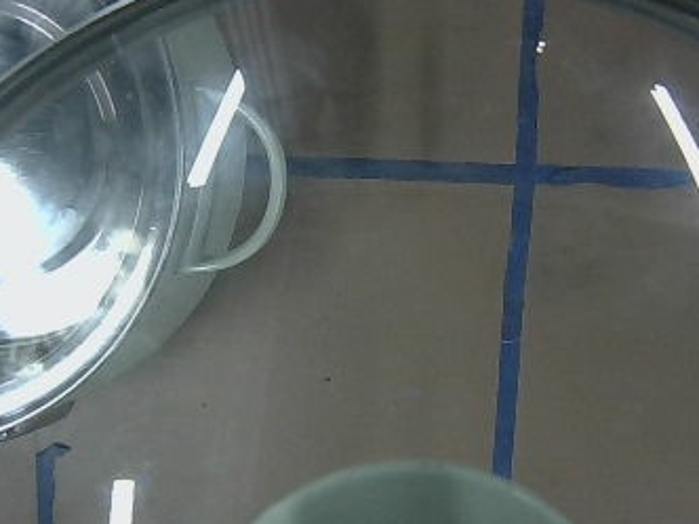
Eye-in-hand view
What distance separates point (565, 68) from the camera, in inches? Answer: 19.0in
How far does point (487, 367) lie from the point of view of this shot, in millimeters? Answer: 502mm
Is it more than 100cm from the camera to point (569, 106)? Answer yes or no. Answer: no
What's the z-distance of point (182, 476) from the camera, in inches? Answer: 20.5in
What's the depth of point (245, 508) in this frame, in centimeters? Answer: 52.0cm
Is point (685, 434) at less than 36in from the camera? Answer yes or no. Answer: yes
